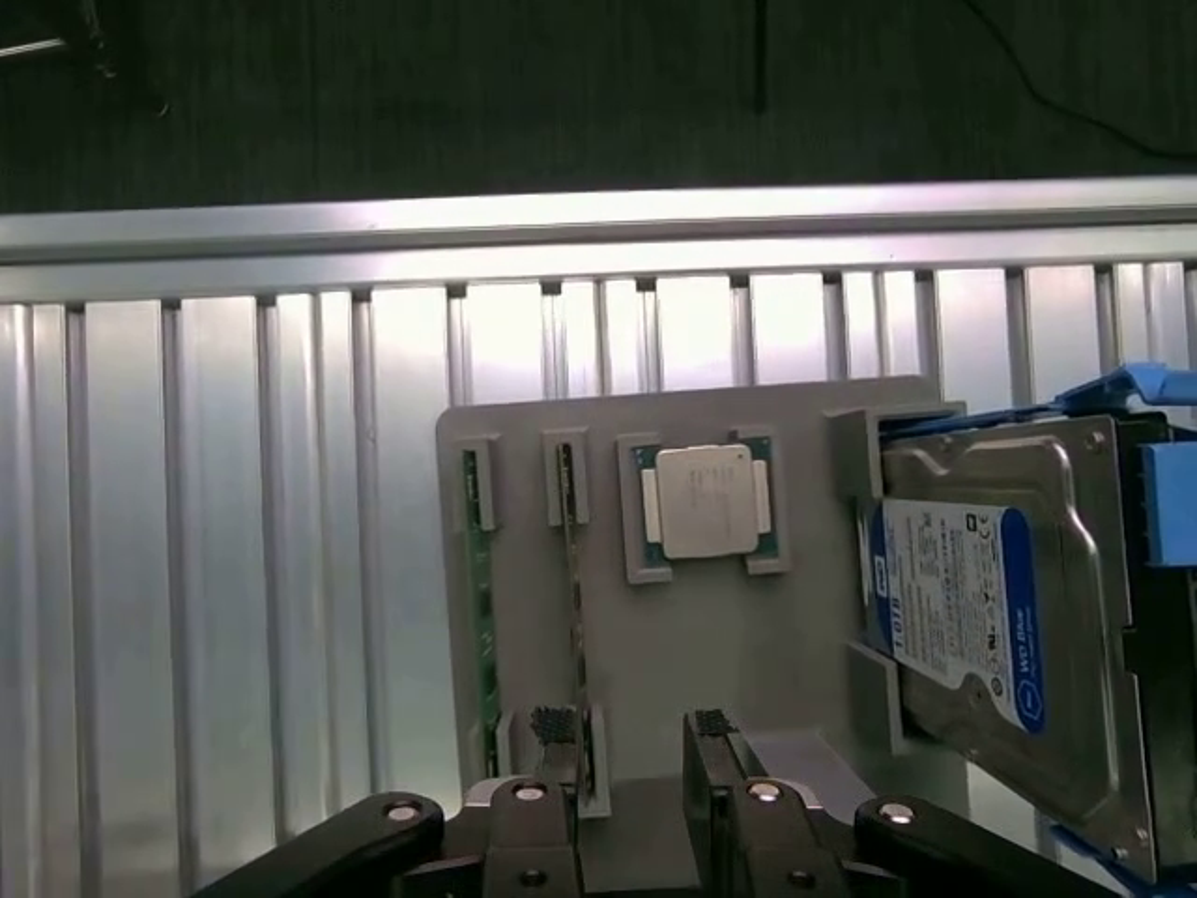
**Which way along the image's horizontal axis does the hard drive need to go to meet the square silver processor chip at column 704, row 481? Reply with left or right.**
Left.

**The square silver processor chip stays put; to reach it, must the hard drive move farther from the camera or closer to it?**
Farther.

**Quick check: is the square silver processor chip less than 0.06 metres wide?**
Yes.

